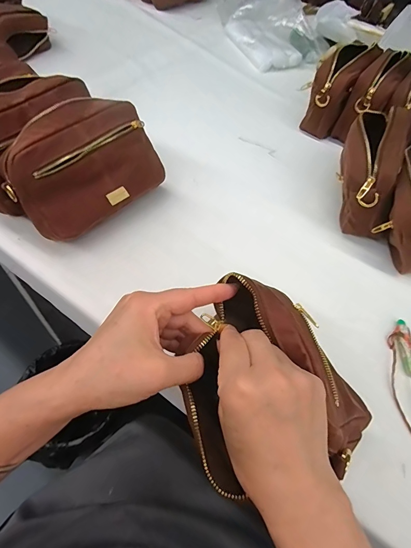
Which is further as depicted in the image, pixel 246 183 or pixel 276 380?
pixel 246 183

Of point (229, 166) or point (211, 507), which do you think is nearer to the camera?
point (211, 507)

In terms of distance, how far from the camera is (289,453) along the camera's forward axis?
19.5cm

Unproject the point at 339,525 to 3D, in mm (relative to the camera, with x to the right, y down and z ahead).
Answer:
(77, 145, 190)

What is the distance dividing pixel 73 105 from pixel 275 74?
1.919 ft

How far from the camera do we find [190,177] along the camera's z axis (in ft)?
1.736

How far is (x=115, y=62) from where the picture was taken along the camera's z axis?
743 mm

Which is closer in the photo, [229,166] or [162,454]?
[162,454]

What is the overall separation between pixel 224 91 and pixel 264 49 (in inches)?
8.32

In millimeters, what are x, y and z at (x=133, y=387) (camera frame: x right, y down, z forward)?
(-49, 76, 222)

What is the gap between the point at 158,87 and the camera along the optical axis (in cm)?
69.7

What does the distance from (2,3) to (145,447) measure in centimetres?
94.0

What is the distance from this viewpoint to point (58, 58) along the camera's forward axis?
714 millimetres

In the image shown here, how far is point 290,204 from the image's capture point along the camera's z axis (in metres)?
0.535

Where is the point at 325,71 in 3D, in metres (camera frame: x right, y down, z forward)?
(0.208, -0.350, 0.570)

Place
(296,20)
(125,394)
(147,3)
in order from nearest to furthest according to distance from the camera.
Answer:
(125,394)
(296,20)
(147,3)

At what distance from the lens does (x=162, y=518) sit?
41.1 centimetres

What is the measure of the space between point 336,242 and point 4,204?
0.458m

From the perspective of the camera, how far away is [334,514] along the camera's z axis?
0.192 meters

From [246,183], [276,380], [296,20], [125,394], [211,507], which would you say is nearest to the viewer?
[276,380]

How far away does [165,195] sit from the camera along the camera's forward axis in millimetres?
496

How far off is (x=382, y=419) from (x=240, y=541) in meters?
0.245

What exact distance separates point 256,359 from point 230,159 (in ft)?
1.471
